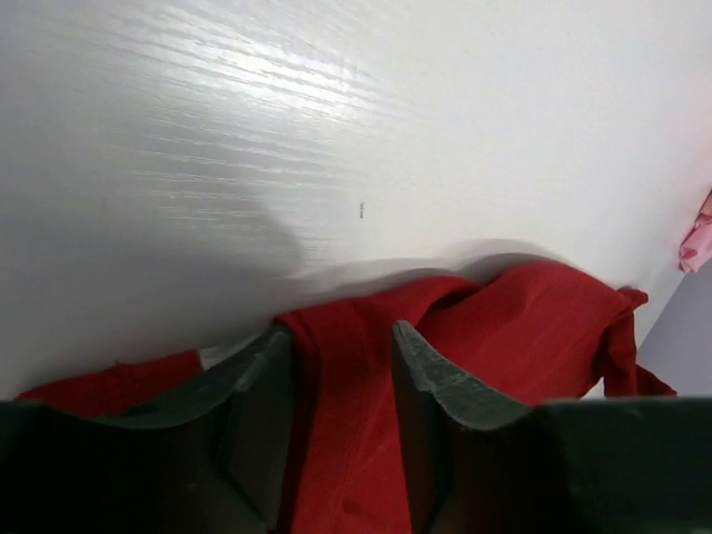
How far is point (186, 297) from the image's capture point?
12.4 cm

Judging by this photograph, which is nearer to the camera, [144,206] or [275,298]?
[144,206]

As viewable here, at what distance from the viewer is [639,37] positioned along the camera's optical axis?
0.224 metres

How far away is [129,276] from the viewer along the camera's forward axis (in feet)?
0.360

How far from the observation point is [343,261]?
16.0 cm

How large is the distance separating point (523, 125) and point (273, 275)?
5.20 inches

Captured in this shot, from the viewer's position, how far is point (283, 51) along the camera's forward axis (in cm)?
10.7

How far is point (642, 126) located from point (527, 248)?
0.125m

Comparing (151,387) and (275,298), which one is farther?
(275,298)

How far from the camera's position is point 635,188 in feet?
1.125

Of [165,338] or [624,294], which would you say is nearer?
[165,338]

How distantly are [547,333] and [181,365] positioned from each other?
0.283 meters

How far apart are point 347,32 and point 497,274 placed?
6.81 inches

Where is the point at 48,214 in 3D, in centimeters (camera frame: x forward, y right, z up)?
(9.1, -6.6, 1.3)

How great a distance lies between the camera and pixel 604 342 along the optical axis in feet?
1.734

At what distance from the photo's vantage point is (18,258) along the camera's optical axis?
0.092 meters

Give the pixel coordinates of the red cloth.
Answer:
[523, 335]

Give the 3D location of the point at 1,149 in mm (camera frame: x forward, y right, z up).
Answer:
(81, -68, 23)
